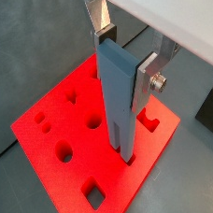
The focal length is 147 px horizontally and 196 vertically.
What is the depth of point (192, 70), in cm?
39.5
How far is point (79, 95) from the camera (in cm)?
30.3
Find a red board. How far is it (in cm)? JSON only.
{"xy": [48, 136], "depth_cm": 26.2}
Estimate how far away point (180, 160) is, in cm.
28.9
